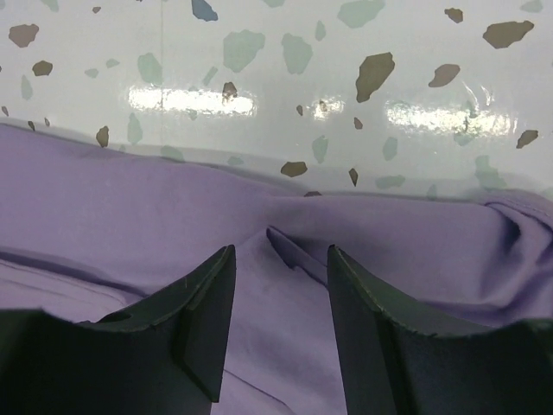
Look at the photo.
Checking: how far is point x=126, y=251 from my camera right now? Give it in mm. Use a full sentence. -> Relative to the camera, point x=126, y=251 sits at a depth of 214 millimeters.
Distance of point x=234, y=124 from the lens? Give it in mm. Use a full sentence. -> The distance from the camera to point x=234, y=124 comes out to 182 millimeters.
Tell me the depth offset from point x=188, y=279 to point x=534, y=185. Give it in mm. Use a full sentence. -> From the camera, point x=534, y=185 is more distant than point x=188, y=279 by 58 millimeters.
Farther one, point x=154, y=380 or point x=437, y=98? Use a full sentence. -> Between point x=154, y=380 and point x=437, y=98, the more distant from the lens is point x=437, y=98.
What's the depth of point x=304, y=267 in this frame? Give it in mm. Use a full sentence. -> In camera coordinates, point x=304, y=267 has a depth of 175 millimeters.
